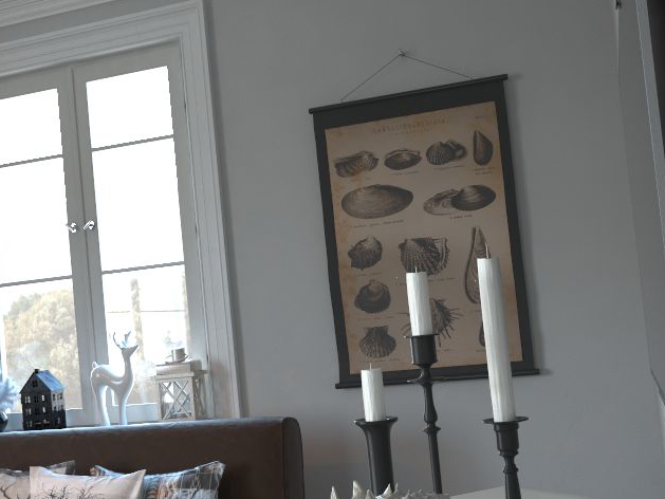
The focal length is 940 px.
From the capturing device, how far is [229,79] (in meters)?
3.97

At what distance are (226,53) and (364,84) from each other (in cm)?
63

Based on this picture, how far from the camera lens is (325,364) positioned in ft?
12.4

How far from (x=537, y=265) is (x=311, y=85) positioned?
1167 millimetres

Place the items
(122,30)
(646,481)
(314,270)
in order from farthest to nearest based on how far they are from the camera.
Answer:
(122,30) > (314,270) > (646,481)

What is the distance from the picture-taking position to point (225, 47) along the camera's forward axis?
3.99m

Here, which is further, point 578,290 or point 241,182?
point 241,182

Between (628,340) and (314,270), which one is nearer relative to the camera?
(628,340)

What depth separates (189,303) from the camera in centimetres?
401

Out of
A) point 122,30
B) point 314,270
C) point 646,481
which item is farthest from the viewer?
point 122,30

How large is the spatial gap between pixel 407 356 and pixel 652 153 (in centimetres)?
274

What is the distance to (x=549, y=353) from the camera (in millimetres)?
3540

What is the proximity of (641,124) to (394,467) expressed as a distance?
8.94 ft

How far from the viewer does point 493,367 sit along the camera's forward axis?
122cm

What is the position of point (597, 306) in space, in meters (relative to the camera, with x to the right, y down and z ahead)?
(0.97, 0.21, 3.50)

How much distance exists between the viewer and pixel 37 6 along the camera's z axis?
4.23 m

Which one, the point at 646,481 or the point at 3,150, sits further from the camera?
the point at 3,150

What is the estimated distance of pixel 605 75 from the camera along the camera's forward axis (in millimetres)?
3538

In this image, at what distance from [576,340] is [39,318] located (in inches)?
92.9

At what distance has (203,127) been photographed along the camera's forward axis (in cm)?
398

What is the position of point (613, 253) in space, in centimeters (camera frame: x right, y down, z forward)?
(103, 1, 350)

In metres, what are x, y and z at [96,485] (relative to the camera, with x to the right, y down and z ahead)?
(-0.78, 0.79, 3.06)

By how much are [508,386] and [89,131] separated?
11.0 ft
